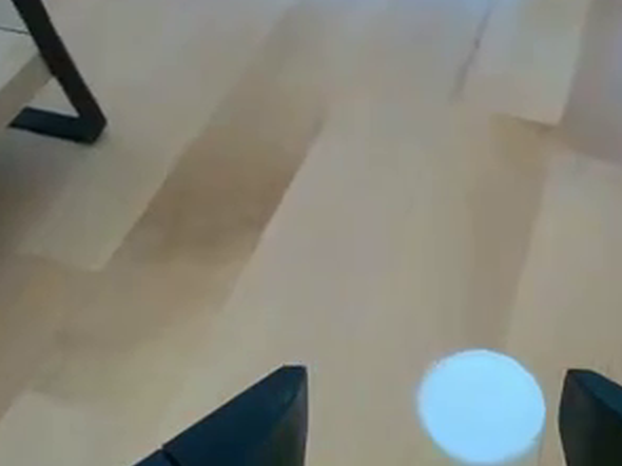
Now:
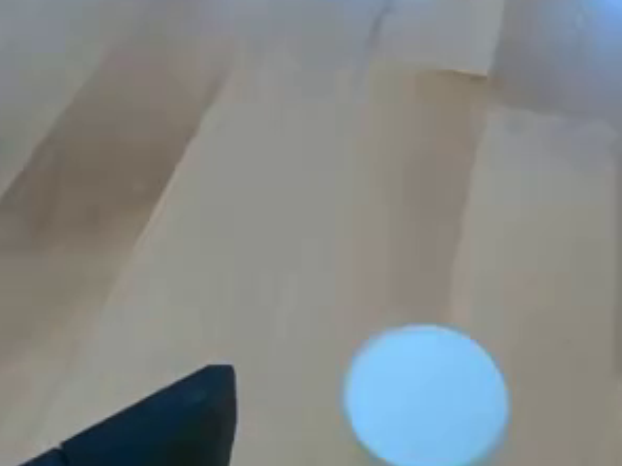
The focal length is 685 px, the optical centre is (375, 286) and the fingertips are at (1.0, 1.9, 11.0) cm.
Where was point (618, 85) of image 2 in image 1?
out of view
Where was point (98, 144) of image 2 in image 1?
[219, 170]
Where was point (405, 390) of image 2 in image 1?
[462, 397]
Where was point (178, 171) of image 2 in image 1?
[285, 198]
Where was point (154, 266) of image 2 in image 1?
[263, 278]
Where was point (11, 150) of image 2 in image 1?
[149, 174]
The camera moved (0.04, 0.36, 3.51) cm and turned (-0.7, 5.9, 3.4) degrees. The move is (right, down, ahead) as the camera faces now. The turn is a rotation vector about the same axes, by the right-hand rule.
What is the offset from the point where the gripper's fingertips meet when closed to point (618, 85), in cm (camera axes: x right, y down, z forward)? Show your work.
Match in image 1: out of view, so can't triangulate
Depth: about 24.9 cm
Right of the camera = (x - centre x) * depth / focal length = (618 - 375) * 24.9 / 685 = 8.8 cm
Down from the camera = (y - centre y) * depth / focal length = (85 - 286) * 24.9 / 685 = -7.3 cm
From the fingertips = (right, down, depth) - fingertips = (8.8, -7.3, 24.9) - (1.0, 1.9, 11.0) = (7.8, -9.2, 13.9) cm
Between the fingers? no
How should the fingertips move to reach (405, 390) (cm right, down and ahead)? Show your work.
Match in image 1: (462, 397)
Lens distortion: small
Without the rotation = (462, 397) rotated by (0.7, -5.9, -3.4) degrees = (397, 384)
Shift in x = 397 - 405 = -8 px, too small to triangulate
Depth: about 11.1 cm
Right of the camera = (x - centre x) * depth / focal length = (405 - 375) * 11.1 / 685 = 0.5 cm
Down from the camera = (y - centre y) * depth / focal length = (390 - 286) * 11.1 / 685 = 1.7 cm
From the fingertips = (right, down, depth) - fingertips = (0.5, 1.7, 11.1) - (1.0, 1.9, 11.0) = (-0.5, -0.2, 0.1) cm
Between the fingers? yes
